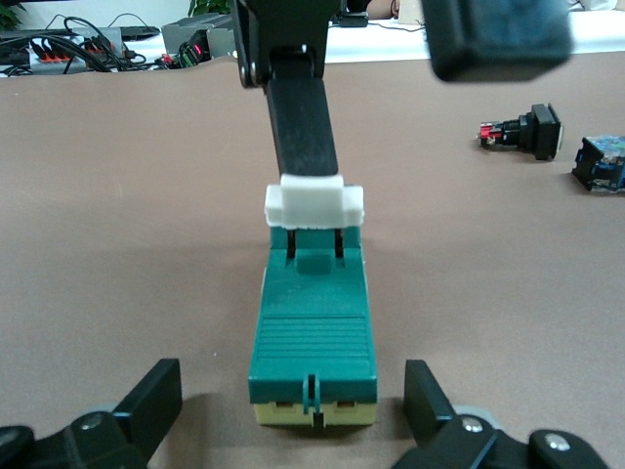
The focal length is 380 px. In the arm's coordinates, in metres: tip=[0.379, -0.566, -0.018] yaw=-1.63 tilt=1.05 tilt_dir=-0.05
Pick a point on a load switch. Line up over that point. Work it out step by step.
Load switch: at (313, 323)
Where the gripper would land: (291, 381)
Error right in the image ≈ 0.010 m
Error up in the image ≈ -0.001 m
Image right, in the arm's axes = (cos(yaw), sin(yaw)) = (cos(-1.63), sin(-1.63)) = (-0.059, -0.998)
Image up, in the arm's axes = (-sin(yaw), cos(yaw)) = (0.998, -0.059)
Move = error right × image right + error up × image up = 0.010 × (-0.059, -0.998) + (-0.001) × (0.998, -0.059) = (-0.002, -0.010) m
New position = tip + move = (0.379, -0.566) + (-0.002, -0.010) = (0.377, -0.576) m
Distance to move = √((-0.002)² + (-0.010)²) = 0.010 m
Lined up already (within 0.02 m)? 0.010 < 0.02, so yes
